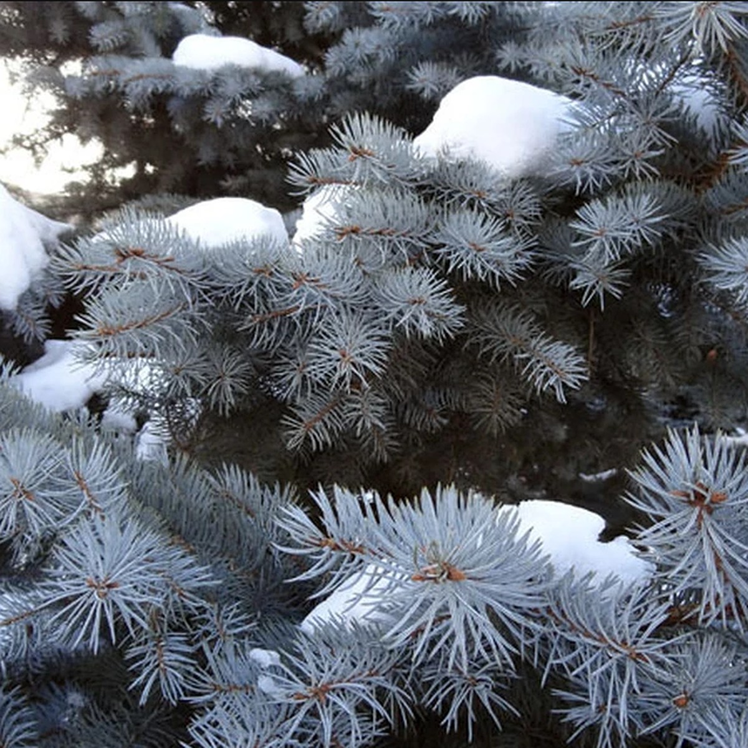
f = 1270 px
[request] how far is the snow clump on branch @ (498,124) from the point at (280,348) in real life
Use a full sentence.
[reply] The straight-line distance between the point at (280,348) and the snow clump on branch @ (498,124) is 25.6 centimeters.
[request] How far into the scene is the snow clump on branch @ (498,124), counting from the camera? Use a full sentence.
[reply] Along the camera's viewing axis, the snow clump on branch @ (498,124) is 103.8 centimeters out.
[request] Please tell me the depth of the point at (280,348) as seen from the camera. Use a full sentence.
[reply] From the lens, the point at (280,348) is about 99.9 centimeters away.
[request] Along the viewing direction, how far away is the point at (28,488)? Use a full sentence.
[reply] The camera is separated from the point at (28,488) by 69.8 centimeters.
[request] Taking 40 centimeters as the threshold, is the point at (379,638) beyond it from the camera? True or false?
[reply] True
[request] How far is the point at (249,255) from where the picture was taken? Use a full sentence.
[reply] In camera coordinates, the point at (249,255) has a depth of 94.4 centimeters.
